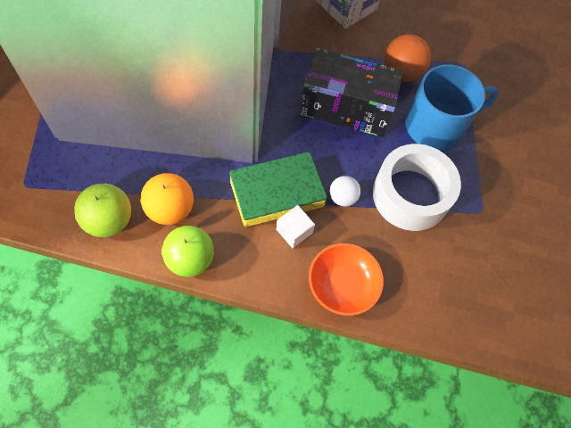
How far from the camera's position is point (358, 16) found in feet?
2.851

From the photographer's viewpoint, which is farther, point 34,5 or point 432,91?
point 432,91

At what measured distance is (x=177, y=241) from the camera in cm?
65.3

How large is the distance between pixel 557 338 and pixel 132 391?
93.2cm

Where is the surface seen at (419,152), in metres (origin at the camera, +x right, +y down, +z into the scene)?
(0.175, -0.080, 0.731)

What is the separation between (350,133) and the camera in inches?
31.27

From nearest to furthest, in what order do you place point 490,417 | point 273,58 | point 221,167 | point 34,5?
point 34,5, point 221,167, point 273,58, point 490,417

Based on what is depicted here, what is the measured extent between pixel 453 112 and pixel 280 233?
0.318 m

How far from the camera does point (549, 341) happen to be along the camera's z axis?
2.257 feet

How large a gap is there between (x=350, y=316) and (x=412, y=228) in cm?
14.5

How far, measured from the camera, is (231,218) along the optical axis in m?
0.730

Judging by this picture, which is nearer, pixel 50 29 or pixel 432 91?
pixel 50 29

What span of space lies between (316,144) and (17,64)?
1.255ft

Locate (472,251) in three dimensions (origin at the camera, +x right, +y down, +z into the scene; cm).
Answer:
(24.4, 4.8, 73.2)

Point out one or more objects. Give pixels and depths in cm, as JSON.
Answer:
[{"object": "sponge", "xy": [277, 188], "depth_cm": 72.0}, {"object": "block", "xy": [295, 226], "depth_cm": 69.4}, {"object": "bowl", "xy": [345, 279], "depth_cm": 70.1}, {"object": "ball", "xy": [344, 191], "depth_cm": 71.3}]

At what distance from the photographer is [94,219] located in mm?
660

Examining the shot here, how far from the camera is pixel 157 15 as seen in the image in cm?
52.7

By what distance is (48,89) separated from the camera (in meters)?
0.655
